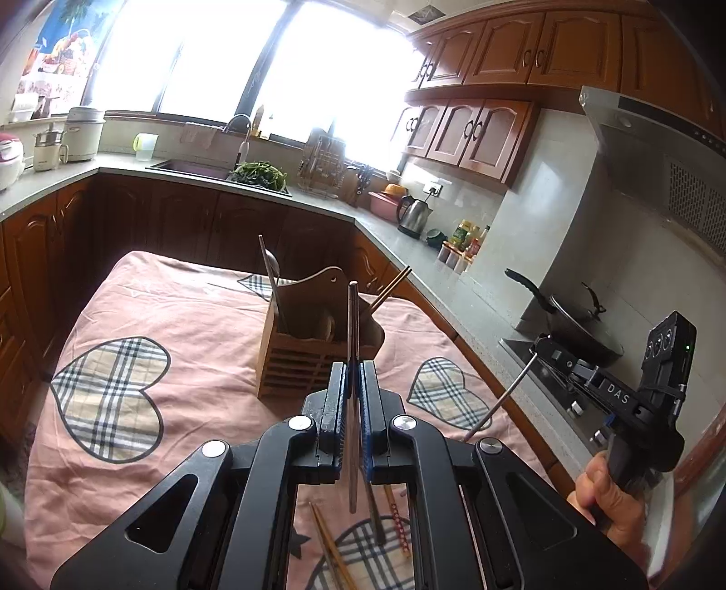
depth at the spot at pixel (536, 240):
82.8 cm
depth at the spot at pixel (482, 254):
105.7 cm
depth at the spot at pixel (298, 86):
155.9 cm
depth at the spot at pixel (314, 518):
23.1 cm
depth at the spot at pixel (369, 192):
182.3 cm
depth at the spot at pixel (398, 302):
79.5 cm
